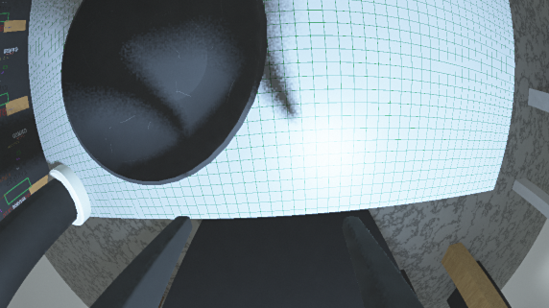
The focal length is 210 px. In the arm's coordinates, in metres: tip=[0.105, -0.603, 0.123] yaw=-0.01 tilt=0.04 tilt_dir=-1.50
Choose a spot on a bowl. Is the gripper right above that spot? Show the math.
Bowl: at (164, 62)
Where the gripper would land: (273, 155)
Offset right in the picture: about -0.086 m
Offset up in the picture: about 0.085 m
Picture right, in the arm's axes = (cos(yaw), sin(yaw)) = (cos(-0.01), sin(-0.01)) = (1.000, -0.010)
Picture up, in the arm's axes = (-sin(yaw), cos(yaw)) = (0.010, 1.000)
Move = offset right * picture right + offset up * picture up = -0.086 * (1.000, -0.010) + 0.085 * (0.010, 1.000) = (-0.085, 0.086) m
New position = tip + move = (0.105, -0.603) + (-0.085, 0.086) = (0.020, -0.517) m
Length of the move = sqrt((-0.085)^2 + 0.086^2) = 0.121 m
Lined up (within 0.02 m)? 0.121 >= 0.02, so no
